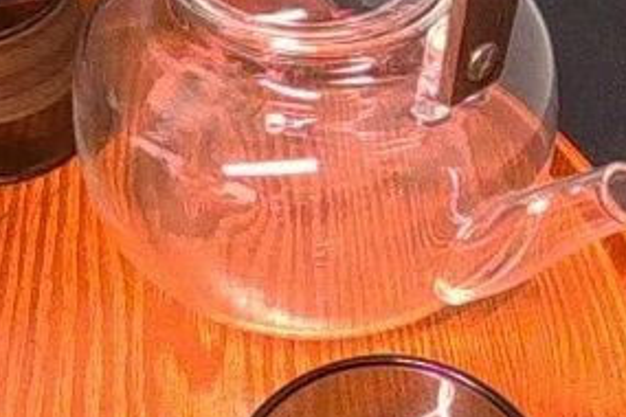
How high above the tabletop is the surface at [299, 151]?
72 millimeters
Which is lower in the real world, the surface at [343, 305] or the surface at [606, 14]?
the surface at [606, 14]
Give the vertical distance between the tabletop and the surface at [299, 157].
71 millimeters
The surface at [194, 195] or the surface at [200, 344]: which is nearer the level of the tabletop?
the surface at [200, 344]
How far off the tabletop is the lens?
219 millimeters
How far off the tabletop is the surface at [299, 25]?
95 millimeters
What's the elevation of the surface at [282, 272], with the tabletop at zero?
41 millimeters
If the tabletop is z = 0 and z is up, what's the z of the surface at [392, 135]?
77 millimeters
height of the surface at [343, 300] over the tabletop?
32 millimeters
